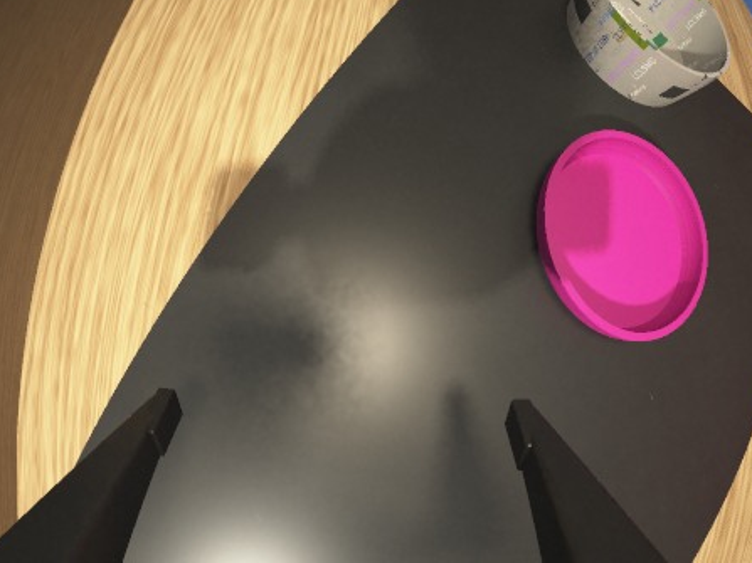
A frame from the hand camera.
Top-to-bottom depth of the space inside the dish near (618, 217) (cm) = 1.7
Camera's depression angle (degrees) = 80
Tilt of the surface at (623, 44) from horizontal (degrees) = 87
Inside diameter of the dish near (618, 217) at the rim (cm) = 10.9
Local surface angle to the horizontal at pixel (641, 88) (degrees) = 83
